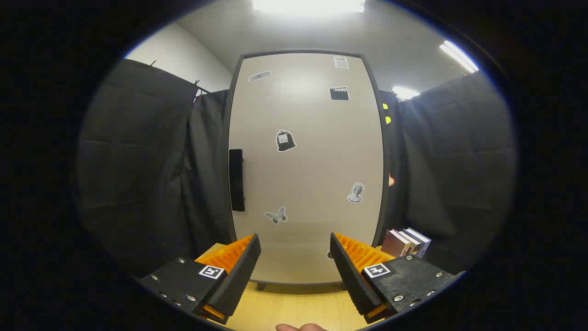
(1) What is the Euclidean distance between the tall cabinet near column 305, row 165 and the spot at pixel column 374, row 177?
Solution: Roughly 15.3 cm.
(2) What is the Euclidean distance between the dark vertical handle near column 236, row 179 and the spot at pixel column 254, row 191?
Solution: Roughly 4.9 cm.
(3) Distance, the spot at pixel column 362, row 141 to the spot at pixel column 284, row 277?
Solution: Roughly 47.2 cm.
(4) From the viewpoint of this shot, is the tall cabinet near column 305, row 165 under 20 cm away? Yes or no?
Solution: No.
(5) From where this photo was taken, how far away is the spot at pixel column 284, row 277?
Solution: Roughly 34.0 cm.
